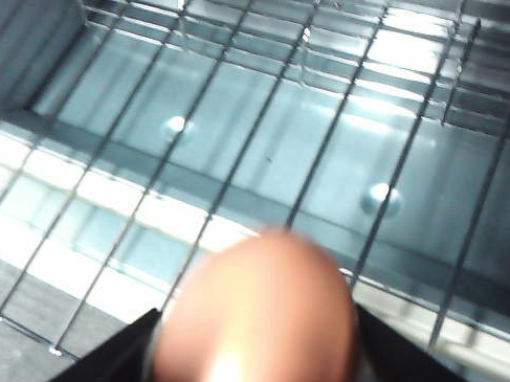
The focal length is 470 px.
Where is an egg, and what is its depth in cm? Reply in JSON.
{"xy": [256, 353], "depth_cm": 9.2}
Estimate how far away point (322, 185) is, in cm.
21.0
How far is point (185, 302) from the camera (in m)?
0.107
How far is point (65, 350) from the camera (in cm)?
21.0
